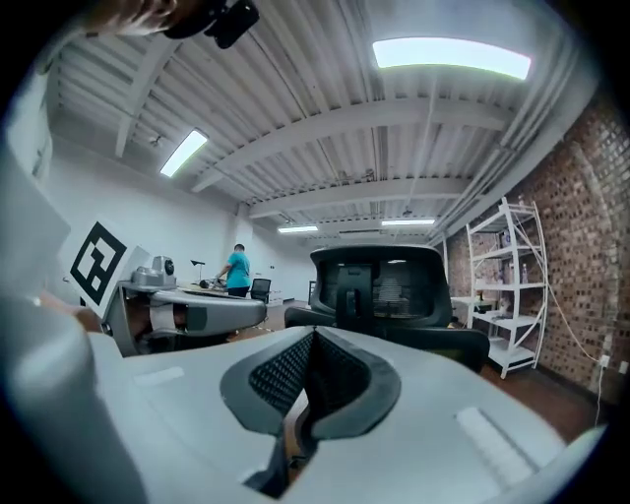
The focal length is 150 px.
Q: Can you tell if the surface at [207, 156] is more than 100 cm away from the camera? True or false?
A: True.
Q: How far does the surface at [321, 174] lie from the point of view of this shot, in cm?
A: About 265.0 cm.
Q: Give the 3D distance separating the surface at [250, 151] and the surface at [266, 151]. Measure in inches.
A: About 13.2 in.
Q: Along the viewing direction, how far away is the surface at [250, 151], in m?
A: About 1.820 m.
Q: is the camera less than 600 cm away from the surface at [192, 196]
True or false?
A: True.
